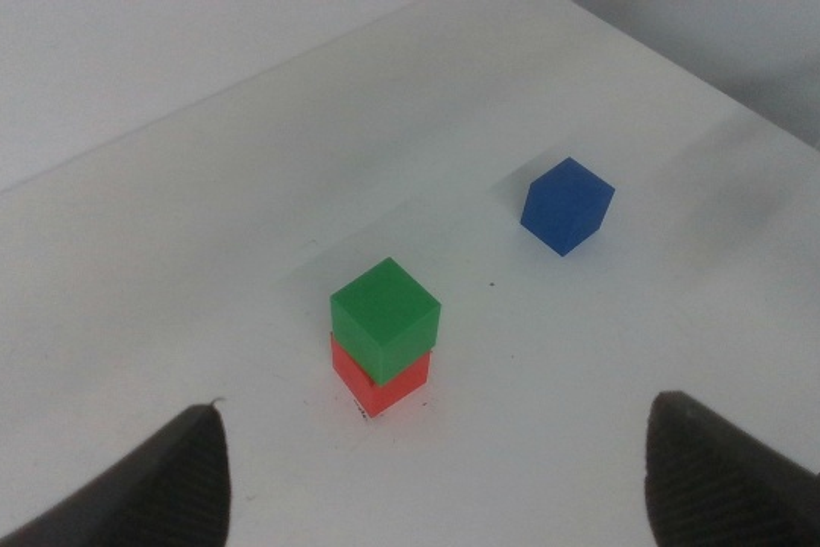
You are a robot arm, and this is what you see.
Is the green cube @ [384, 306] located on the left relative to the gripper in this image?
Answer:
Yep.
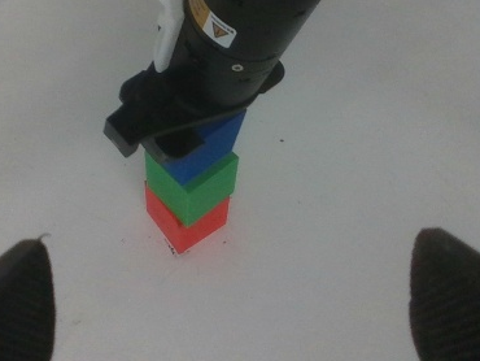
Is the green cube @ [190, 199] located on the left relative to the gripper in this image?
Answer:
Yep.
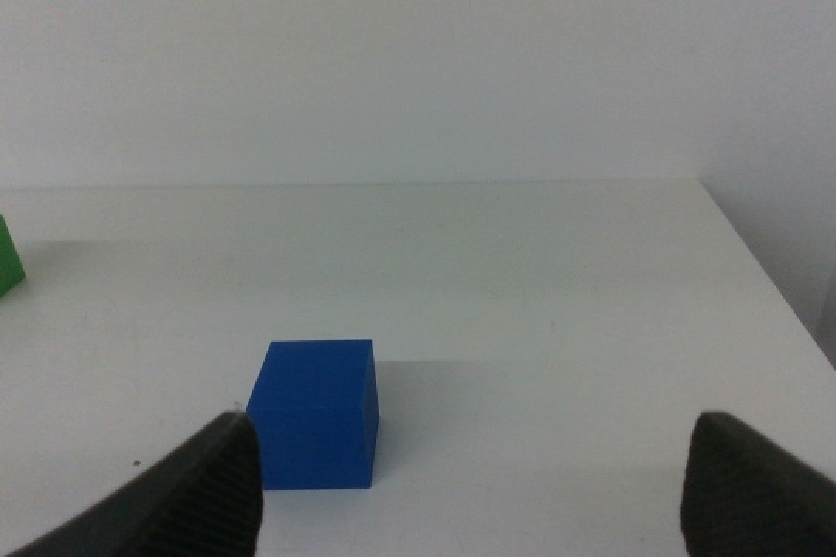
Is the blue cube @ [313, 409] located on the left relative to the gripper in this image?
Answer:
Yep.
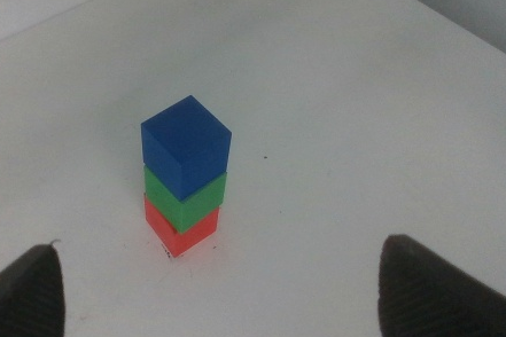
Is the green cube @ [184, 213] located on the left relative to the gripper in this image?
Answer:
Yep.
